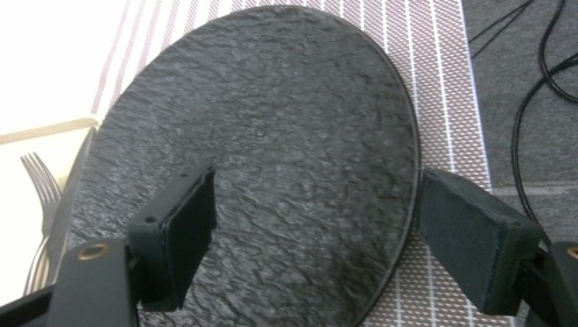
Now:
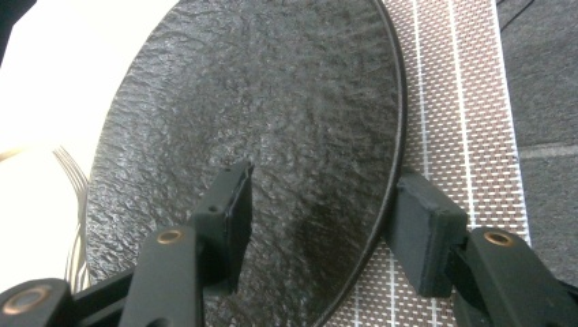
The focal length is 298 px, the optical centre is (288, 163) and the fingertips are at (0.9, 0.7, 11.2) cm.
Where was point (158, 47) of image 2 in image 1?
[166, 68]
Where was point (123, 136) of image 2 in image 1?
[117, 151]
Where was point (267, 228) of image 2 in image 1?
[286, 250]
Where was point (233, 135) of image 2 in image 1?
[247, 162]
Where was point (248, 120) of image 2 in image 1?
[263, 150]
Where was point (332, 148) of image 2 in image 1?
[351, 184]
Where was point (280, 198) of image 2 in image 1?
[298, 223]
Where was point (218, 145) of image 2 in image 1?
[230, 169]
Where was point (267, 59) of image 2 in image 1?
[284, 98]
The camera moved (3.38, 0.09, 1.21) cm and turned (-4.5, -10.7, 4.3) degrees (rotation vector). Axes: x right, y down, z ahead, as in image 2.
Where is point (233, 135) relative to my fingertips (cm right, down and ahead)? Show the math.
Same point in image 1: (247, 162)
Lens distortion: small
With the camera's turn undone = (247, 162) rotated by (4.5, 10.7, -4.3) degrees = (302, 140)
Parallax in x = 302 − 233 = 69 px
Pixels from centre = 302 − 288 = 14 px
Depth = (focal length × move right − pixels from centre × move ahead) ÷ parallax = (298 × 3.38 − 14 × 1.21) ÷ 69 = (1007.24 − 16.94) ÷ 69 = 990.3 ÷ 69 = 14.4 cm
Right of the camera = (x − centre x) × depth ÷ focal length = (233 − 288) × 14.4 ÷ 298 = -2.7 cm
Down from the camera = (y − centre y) × depth ÷ focal length = (135 − 163) × 14.4 ÷ 298 = -1.4 cm
Offset = (right, down, depth) − fingertips = (-2.7, -1.4, 14.4) − (0.9, 0.7, 11.2) = (-3.6, -2.1, 3.2) cm
Between the fingers? no
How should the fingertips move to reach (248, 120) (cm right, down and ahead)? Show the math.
Same point in image 1: (263, 150)
Lens distortion: small
With the camera's turn undone = (263, 150) rotated by (4.5, 10.7, -4.3) degrees = (317, 126)
Parallax in x = 317 − 248 = 69 px
Pixels from centre = 317 − 288 = 29 px
Depth = (focal length × move right − pixels from centre × move ahead) ÷ parallax = (298 × 3.38 − 29 × 1.21) ÷ 69 = (1007.24 − 35.09) ÷ 69 = 972.15 ÷ 69 = 14.1 cm
Right of the camera = (x − centre x) × depth ÷ focal length = (248 − 288) × 14.1 ÷ 298 = -1.9 cm
Down from the camera = (y − centre y) × depth ÷ focal length = (120 − 163) × 14.1 ÷ 298 = -2.0 cm
Offset = (right, down, depth) − fingertips = (-1.9, -2.0, 14.1) − (0.9, 0.7, 11.2) = (-2.8, -2.7, 2.9) cm
Between the fingers? no
